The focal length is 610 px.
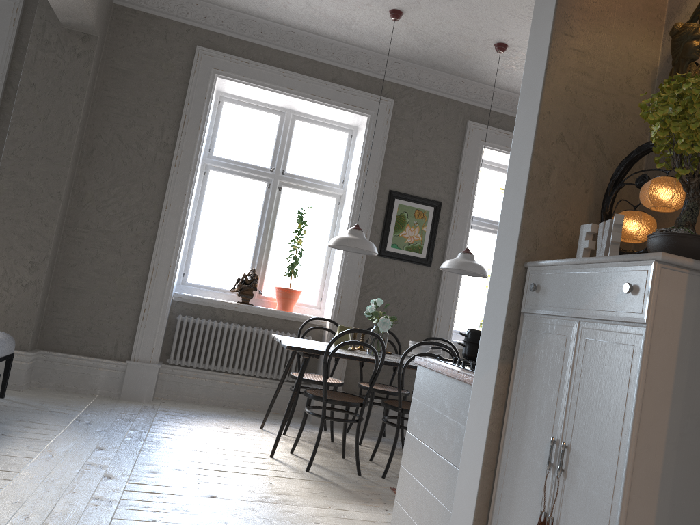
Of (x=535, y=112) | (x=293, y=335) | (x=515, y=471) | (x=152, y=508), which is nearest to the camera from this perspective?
(x=515, y=471)

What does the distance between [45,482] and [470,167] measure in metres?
4.25

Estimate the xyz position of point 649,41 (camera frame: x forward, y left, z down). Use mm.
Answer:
(2273, -1027, -830)

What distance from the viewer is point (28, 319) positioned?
4.53 m

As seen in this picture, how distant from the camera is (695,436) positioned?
1488 millimetres

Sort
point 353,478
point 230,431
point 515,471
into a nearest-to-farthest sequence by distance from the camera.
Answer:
point 515,471
point 353,478
point 230,431

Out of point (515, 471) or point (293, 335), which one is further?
point (293, 335)

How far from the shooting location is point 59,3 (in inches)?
167

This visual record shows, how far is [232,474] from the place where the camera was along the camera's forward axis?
3.40 meters

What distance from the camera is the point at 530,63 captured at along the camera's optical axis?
228 centimetres

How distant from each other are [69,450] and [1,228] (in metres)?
2.07

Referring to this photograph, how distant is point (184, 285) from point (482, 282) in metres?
5.81

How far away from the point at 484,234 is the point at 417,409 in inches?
296

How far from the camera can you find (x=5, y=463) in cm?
292

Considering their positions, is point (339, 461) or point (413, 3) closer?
point (339, 461)

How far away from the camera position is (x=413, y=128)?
561 centimetres

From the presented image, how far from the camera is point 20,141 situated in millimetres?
4558

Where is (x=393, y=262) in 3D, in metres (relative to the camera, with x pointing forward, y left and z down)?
(5.51, -0.16, 0.00)

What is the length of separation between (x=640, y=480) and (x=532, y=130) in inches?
48.3

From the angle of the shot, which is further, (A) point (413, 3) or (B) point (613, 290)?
(A) point (413, 3)

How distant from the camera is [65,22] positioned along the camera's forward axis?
4571mm

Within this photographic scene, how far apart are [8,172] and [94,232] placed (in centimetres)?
73

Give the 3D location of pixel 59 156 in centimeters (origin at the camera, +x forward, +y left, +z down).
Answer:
(462, 242, -81)
